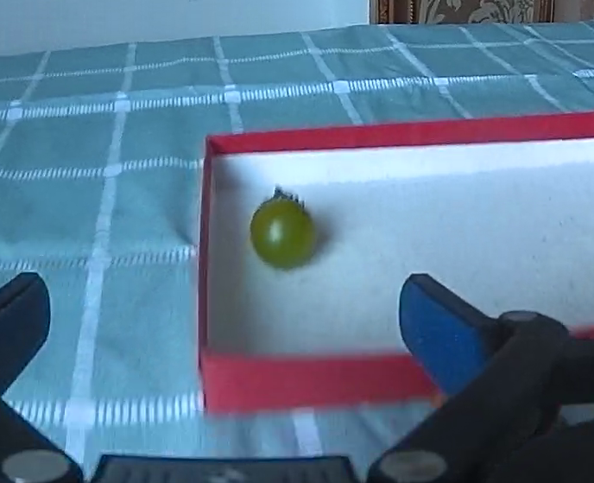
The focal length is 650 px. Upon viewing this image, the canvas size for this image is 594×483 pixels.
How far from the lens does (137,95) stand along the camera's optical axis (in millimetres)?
511

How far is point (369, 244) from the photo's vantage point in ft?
1.098

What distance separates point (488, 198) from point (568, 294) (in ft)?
0.296

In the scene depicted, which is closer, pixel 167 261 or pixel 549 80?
pixel 167 261

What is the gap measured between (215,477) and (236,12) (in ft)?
2.883

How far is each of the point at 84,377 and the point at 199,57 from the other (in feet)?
1.337

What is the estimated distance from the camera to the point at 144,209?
367 millimetres

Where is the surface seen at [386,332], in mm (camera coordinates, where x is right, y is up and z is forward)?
(39, -40, 281)

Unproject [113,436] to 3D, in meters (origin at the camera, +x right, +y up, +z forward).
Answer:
(-0.068, -0.077, 0.233)

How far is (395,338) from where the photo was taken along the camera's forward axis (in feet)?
0.916

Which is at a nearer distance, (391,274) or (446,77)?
(391,274)

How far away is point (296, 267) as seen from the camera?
0.318 metres

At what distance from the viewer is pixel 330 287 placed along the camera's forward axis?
0.307 metres

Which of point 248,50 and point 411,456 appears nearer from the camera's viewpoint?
point 411,456

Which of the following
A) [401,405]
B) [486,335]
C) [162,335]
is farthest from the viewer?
[162,335]

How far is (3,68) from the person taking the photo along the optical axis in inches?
22.70

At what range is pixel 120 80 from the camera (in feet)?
1.786

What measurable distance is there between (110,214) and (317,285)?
134 millimetres

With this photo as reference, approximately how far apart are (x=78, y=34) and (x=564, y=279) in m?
0.711

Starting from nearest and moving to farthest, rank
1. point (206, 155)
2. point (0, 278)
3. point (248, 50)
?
1. point (0, 278)
2. point (206, 155)
3. point (248, 50)

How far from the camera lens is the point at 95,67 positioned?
0.575m

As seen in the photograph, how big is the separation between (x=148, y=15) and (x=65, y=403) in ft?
2.273

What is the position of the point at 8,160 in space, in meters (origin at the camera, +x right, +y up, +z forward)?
(-0.201, 0.052, 0.415)
